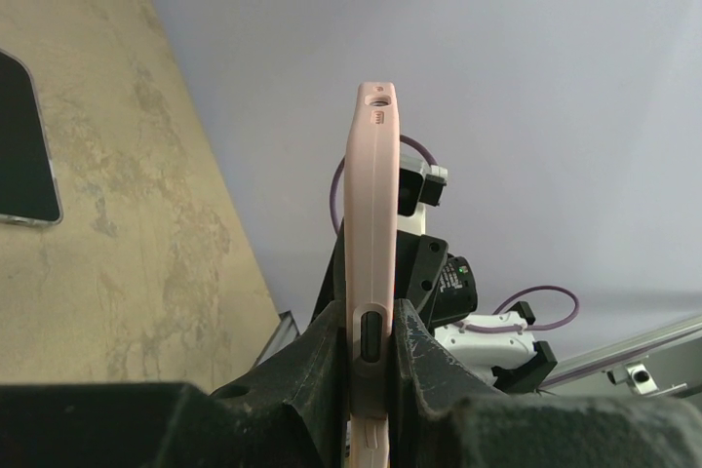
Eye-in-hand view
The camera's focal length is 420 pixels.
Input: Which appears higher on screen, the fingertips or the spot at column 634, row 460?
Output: The fingertips.
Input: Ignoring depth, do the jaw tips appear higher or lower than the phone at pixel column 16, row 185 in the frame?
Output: Lower.
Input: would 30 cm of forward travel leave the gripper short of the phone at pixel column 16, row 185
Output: No.
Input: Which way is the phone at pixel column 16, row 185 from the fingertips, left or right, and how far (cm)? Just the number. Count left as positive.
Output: 27.6
